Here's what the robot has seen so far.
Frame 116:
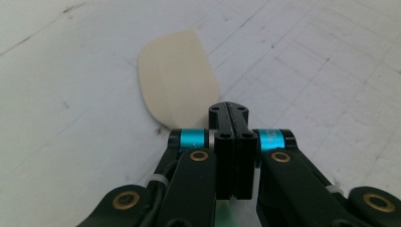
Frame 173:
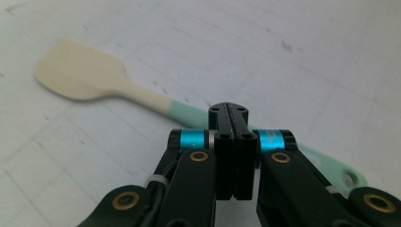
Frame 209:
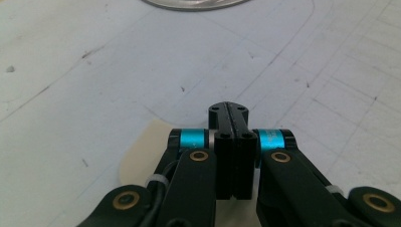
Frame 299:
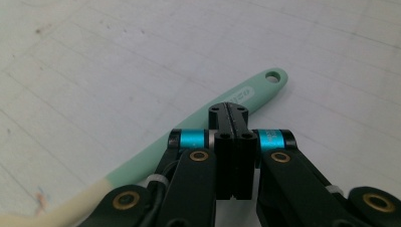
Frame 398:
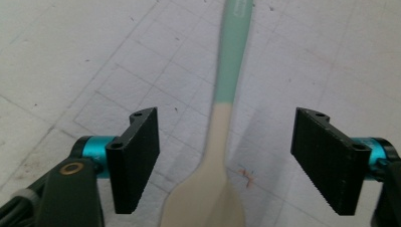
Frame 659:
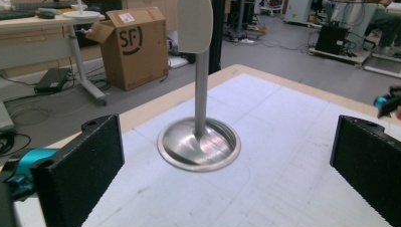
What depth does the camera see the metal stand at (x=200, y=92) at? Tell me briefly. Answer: About 343 millimeters.
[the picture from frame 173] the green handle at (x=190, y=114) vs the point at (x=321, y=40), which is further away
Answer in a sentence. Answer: It's the point at (x=321, y=40).
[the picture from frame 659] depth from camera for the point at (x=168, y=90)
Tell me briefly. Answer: About 1934 millimeters from the camera.
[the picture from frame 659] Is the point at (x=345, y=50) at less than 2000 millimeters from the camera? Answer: No
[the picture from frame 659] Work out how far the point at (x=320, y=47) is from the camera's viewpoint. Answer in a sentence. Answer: The depth is 2822 millimeters.
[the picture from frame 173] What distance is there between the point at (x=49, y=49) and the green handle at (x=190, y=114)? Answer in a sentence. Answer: They're about 123 millimeters apart.
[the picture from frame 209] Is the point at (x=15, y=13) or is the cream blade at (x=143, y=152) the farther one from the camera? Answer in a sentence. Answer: The point at (x=15, y=13) sits farther back.
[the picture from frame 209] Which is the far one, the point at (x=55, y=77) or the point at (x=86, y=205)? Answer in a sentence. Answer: That's the point at (x=55, y=77).
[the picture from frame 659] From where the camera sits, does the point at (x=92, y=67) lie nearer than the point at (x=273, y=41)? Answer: Yes
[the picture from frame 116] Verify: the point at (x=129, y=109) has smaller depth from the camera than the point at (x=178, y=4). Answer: Yes
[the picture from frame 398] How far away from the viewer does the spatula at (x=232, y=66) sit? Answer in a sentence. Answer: The camera is 138 millimeters from the spatula at (x=232, y=66).
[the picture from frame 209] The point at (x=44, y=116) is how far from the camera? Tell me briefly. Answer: Roughly 133 millimeters from the viewpoint.
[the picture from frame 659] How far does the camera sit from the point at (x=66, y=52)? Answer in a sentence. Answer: The depth is 1721 millimeters.
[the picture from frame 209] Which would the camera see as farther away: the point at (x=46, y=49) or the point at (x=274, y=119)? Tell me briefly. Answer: The point at (x=46, y=49).
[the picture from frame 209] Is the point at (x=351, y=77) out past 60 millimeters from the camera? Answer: Yes
